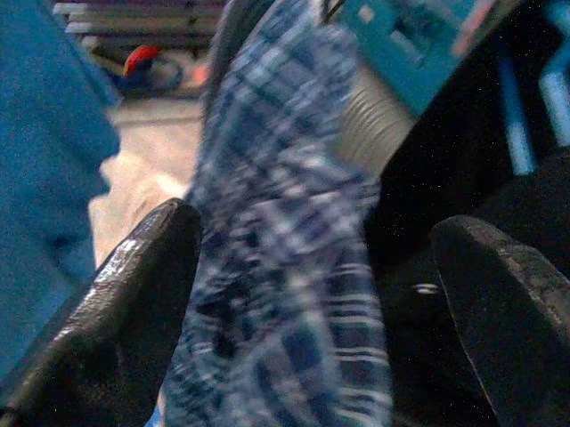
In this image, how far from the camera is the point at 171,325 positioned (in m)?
0.080

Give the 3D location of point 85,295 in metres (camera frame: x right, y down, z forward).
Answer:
(-0.034, 0.015, 0.062)

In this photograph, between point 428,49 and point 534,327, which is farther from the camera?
point 428,49

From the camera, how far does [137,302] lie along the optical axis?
63 mm

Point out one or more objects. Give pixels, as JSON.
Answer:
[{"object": "plaid cloth", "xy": [285, 231]}]

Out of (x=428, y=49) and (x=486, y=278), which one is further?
(x=428, y=49)

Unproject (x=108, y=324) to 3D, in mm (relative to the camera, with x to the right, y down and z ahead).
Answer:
(-28, 19, 57)

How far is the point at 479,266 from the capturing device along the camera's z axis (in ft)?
0.264

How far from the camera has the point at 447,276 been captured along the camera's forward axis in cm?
9.7

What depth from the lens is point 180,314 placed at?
8.5 cm

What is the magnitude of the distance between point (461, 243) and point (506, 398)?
34mm

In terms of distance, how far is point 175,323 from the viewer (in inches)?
3.24

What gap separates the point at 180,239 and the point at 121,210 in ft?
2.976

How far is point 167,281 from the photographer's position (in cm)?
7.5

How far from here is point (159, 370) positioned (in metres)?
0.076

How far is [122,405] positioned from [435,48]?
0.658 metres

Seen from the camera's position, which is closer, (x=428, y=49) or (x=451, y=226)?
(x=451, y=226)

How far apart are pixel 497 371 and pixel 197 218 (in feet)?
0.258
